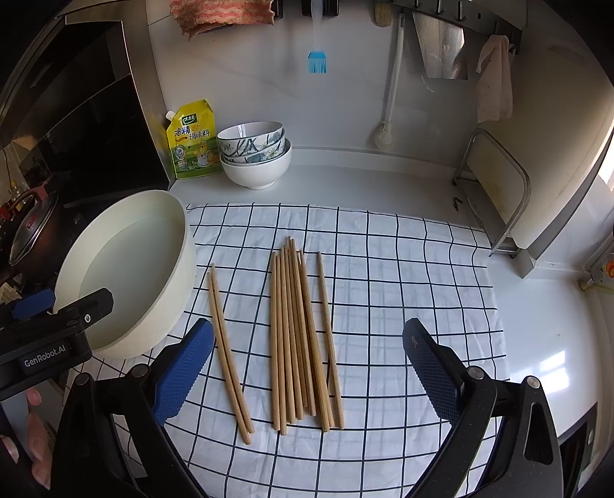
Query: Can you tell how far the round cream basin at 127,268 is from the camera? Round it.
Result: 0.30 m.
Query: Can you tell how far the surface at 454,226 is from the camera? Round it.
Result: 0.33 m.
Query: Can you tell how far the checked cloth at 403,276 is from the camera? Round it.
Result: 0.32 m.
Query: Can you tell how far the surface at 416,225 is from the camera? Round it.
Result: 0.34 m.
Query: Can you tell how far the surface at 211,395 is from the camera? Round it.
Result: 0.23 m.
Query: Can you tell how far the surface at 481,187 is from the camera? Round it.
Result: 0.43 m.
